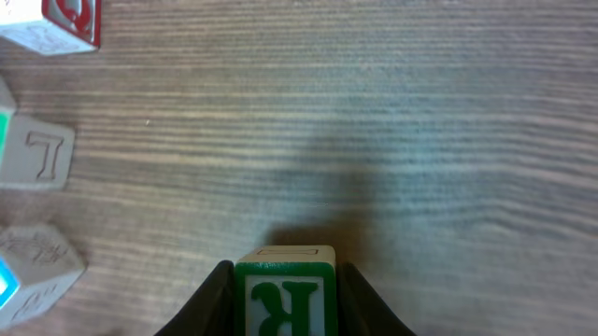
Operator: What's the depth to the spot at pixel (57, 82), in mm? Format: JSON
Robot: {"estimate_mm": 153}
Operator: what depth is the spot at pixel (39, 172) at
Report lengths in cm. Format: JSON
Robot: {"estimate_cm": 13.4}
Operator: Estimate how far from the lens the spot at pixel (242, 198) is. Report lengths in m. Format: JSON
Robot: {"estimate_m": 0.131}
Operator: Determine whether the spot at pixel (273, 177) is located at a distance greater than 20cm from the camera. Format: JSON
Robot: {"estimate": false}
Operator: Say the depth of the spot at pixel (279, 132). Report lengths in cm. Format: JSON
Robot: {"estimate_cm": 13.1}
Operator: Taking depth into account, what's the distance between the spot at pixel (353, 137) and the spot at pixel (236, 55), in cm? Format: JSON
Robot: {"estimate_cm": 6.5}
